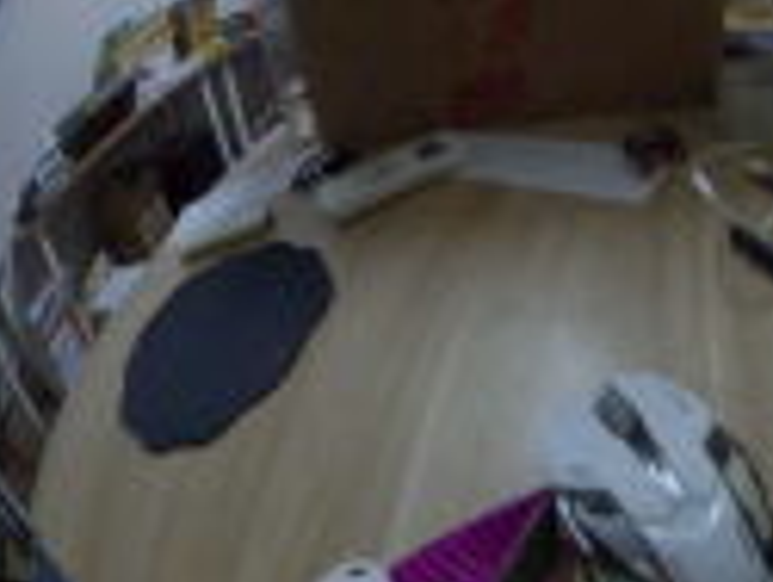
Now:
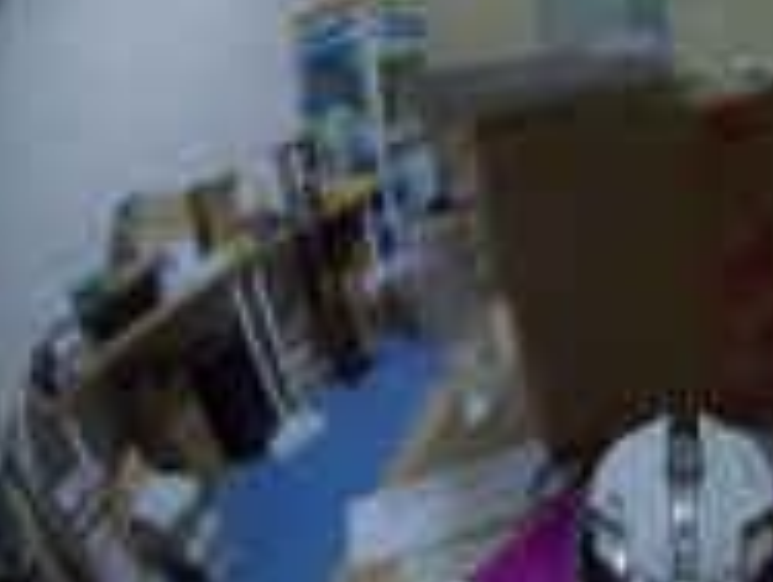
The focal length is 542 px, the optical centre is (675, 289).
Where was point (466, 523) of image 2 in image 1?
[246, 202]
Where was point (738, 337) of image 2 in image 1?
[473, 27]
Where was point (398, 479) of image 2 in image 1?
[224, 184]
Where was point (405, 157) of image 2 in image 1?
out of view
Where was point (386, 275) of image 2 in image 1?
hidden
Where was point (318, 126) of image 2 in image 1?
out of view
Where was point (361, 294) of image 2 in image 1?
hidden
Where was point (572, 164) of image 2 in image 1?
out of view
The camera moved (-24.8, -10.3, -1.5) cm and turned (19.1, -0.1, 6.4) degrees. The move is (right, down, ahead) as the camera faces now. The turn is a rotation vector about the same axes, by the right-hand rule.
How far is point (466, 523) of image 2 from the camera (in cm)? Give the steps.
Same point in image 1: (246, 202)
Lens distortion: too large to triangulate
Depth ≈ 41.7 cm
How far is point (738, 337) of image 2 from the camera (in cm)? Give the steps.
Same point in image 1: (473, 27)
Lens distortion: too large to triangulate
Depth ≈ 47.3 cm
